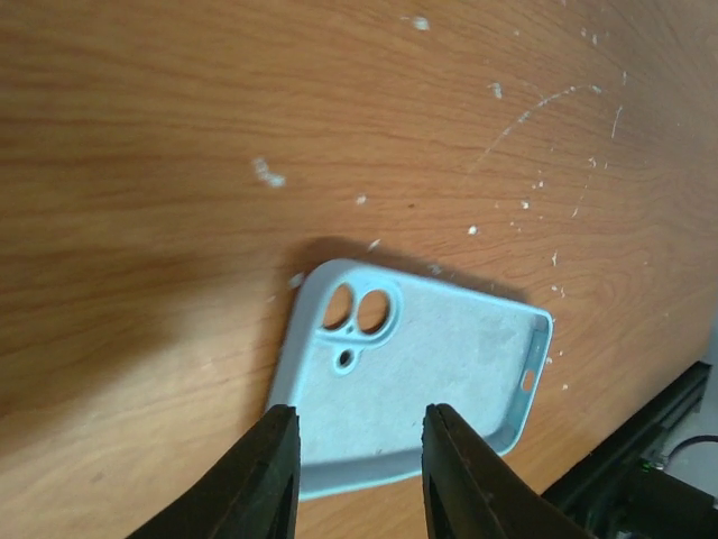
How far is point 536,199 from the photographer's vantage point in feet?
0.69

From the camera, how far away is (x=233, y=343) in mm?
121

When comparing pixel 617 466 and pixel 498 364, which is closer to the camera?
pixel 498 364

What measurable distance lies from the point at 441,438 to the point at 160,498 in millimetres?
84

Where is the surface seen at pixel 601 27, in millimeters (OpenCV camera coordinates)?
(123, -121, 216)

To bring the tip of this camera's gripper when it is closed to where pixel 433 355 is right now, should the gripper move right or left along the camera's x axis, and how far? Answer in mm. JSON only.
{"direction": "right", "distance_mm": 30}

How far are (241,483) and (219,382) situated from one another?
64 mm

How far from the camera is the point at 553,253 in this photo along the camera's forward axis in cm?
23.4

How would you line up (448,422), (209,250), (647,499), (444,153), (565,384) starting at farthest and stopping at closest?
1. (647,499)
2. (565,384)
3. (444,153)
4. (209,250)
5. (448,422)

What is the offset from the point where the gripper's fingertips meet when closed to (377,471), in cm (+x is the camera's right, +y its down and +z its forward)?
(0.7, 3.9, 6.7)

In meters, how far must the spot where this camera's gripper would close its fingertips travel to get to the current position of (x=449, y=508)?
0.03

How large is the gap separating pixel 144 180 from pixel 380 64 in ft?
0.26

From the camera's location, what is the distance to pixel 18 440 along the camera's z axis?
0.09m

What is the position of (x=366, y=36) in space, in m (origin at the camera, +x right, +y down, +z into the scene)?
(0.003, -0.068, 0.127)

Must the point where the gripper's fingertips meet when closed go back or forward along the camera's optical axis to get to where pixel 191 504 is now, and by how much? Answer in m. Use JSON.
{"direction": "back", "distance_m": 0.039}

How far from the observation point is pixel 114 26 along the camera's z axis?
0.09m

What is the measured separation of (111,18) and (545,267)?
213mm

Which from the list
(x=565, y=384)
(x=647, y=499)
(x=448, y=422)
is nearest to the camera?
(x=448, y=422)

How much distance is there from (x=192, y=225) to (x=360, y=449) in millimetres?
103

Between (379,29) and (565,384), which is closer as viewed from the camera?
(379,29)

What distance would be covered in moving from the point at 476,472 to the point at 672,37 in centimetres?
33.3

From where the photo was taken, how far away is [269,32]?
0.11 metres

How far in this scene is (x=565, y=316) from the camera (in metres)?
0.26

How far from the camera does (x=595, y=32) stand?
0.698 feet

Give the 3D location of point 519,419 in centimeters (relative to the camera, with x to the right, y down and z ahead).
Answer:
(8.4, 7.6, 22.4)

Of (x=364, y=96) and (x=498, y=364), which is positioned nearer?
(x=364, y=96)

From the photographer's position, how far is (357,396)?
0.15 m
